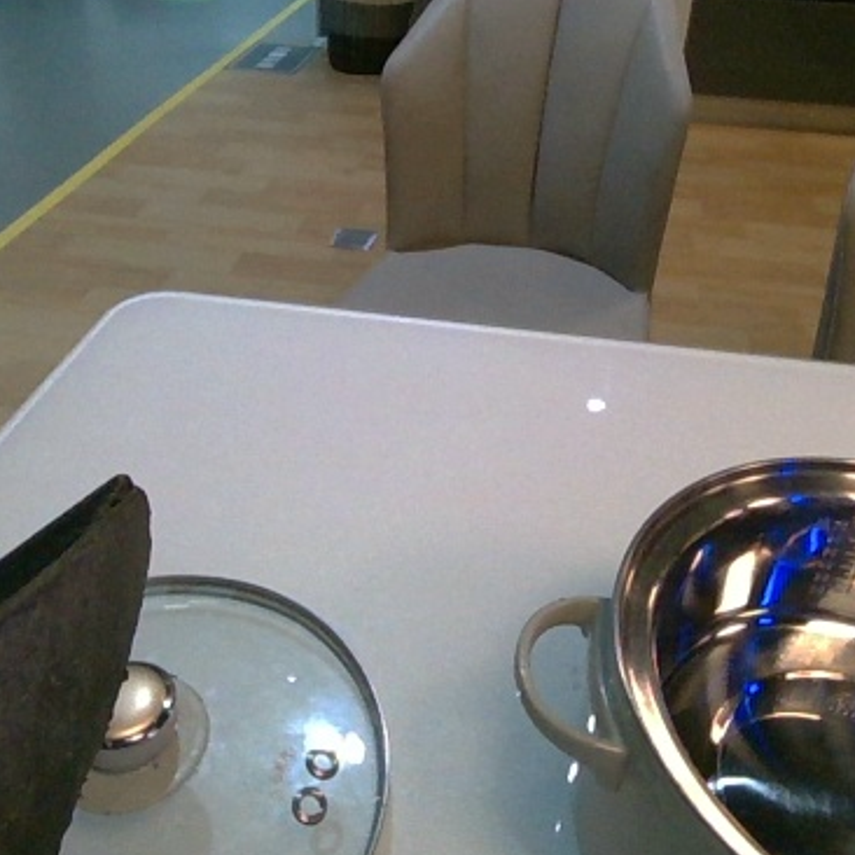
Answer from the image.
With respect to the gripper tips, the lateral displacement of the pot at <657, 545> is 0.084 m to the right.
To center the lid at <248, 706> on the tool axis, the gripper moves 0.109 m to the left and 0.340 m down.
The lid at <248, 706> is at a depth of 0.477 m.
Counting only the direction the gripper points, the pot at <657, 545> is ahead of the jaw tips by 0.225 m.
